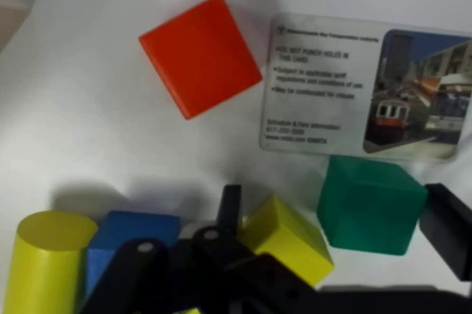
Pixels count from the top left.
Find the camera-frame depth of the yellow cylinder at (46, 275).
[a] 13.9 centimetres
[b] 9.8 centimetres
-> [a] 13.9 centimetres
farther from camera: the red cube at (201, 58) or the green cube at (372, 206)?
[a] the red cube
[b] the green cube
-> [b] the green cube
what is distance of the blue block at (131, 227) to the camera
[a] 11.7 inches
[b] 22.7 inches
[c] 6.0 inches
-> [c] 6.0 inches
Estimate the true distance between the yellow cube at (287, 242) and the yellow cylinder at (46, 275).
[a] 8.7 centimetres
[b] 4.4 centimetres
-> [a] 8.7 centimetres
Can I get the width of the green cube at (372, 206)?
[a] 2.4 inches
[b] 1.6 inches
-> [b] 1.6 inches
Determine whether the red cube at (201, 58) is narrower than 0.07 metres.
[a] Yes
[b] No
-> [a] Yes
